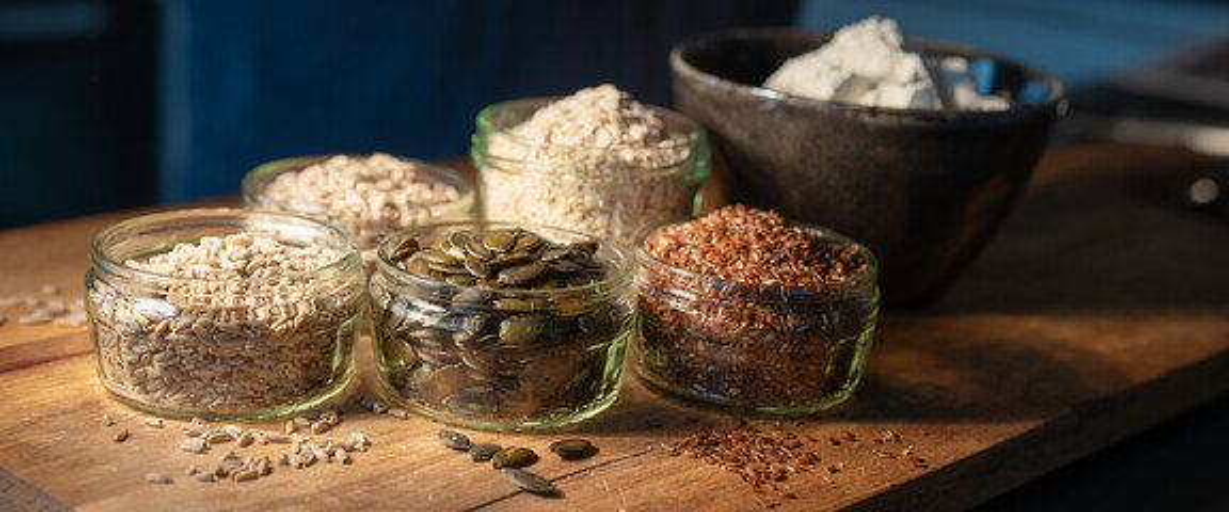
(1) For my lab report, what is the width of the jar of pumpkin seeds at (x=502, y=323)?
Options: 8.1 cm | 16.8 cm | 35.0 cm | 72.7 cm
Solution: 8.1 cm
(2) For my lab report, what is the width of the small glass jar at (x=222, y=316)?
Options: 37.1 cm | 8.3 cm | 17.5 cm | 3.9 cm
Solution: 8.3 cm
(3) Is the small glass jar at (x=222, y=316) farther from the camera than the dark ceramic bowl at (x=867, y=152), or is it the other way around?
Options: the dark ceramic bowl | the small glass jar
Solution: the dark ceramic bowl
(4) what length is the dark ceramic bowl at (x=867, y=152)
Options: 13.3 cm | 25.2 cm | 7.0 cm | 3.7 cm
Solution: 13.3 cm
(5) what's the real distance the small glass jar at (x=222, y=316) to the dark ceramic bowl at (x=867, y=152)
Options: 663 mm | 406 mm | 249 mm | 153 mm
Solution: 249 mm
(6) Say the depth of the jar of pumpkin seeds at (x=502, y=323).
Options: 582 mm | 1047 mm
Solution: 582 mm
